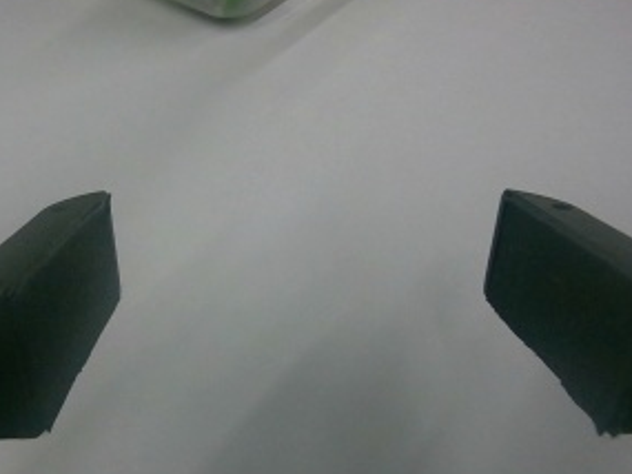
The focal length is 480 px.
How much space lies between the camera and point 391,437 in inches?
4.76

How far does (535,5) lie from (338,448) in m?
0.211

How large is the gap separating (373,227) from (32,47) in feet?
0.757

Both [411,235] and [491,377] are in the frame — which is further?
[411,235]

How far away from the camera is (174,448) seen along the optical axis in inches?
4.82

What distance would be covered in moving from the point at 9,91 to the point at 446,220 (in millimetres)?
225

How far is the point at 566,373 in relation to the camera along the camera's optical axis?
8.8 centimetres

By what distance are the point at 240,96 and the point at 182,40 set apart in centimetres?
6.3

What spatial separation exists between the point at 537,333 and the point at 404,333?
4.7cm

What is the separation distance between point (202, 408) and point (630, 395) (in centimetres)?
9.6

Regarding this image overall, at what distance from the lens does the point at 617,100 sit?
18.4 cm

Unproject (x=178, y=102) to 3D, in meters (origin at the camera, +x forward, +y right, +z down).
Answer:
(0.211, -0.062, -0.060)

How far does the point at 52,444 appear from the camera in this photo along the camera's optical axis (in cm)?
12.5

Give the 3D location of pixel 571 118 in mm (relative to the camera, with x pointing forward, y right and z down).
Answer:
(180, 91, -43)

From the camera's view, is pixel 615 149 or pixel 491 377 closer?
pixel 491 377

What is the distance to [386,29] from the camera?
0.746ft

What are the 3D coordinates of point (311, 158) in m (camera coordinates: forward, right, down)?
(0.182, -0.002, -0.030)

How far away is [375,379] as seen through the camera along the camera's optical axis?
0.130m

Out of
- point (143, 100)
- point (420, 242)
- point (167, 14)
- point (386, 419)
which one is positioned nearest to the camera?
point (386, 419)

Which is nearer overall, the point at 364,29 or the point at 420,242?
the point at 420,242

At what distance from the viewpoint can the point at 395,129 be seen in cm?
18.6

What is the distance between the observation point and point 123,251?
0.536 ft

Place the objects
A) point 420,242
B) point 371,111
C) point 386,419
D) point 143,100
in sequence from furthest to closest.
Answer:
point 143,100
point 371,111
point 420,242
point 386,419
